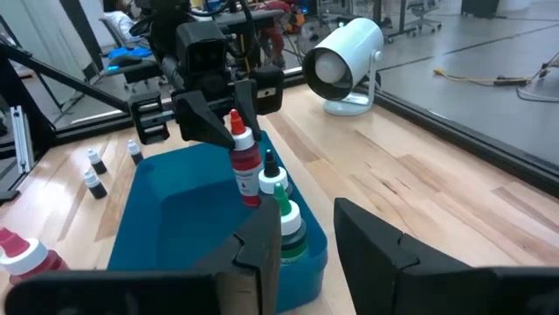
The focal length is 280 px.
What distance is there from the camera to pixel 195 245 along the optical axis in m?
0.345

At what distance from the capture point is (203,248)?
340 mm

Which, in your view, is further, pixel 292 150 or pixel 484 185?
pixel 292 150

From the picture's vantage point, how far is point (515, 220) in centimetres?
30.5

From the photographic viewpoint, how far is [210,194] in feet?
1.398

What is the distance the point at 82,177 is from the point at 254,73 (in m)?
0.408

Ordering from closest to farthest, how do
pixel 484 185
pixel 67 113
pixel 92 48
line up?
1. pixel 484 185
2. pixel 67 113
3. pixel 92 48

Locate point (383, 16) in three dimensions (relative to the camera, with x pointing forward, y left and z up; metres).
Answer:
(4.453, -1.619, 2.262)

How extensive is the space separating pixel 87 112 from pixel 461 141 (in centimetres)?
400.7

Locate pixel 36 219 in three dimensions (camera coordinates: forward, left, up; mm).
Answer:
(434, 379, -92)

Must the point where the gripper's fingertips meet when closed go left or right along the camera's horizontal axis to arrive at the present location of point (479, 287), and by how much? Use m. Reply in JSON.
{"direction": "right", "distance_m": 0.016}

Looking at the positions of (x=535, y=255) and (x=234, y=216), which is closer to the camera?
(x=535, y=255)

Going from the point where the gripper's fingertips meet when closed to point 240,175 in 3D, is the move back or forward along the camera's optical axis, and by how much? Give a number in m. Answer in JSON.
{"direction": "forward", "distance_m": 0.203}

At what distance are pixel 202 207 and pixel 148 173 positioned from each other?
9.3 centimetres

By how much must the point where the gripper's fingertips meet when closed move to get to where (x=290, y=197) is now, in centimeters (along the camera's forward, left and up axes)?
(17.5, 0.1, -1.9)

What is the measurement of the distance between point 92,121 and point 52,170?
8.16 inches

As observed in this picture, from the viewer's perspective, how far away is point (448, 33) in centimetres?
389.5

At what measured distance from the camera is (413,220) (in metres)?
0.327

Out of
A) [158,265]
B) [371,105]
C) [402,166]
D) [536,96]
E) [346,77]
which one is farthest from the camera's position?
[536,96]

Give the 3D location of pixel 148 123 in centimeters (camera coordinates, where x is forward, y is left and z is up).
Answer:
(30.7, 14.4, 3.9)

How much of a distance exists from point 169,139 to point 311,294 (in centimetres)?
48.3

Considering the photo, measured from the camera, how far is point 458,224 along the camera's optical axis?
313 millimetres

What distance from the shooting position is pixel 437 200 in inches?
13.64

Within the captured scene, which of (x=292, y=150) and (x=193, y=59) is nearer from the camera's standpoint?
(x=193, y=59)

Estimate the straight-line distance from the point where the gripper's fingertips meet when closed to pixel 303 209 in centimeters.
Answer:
16.8

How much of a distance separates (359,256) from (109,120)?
807 mm

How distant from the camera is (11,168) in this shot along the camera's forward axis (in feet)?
2.012
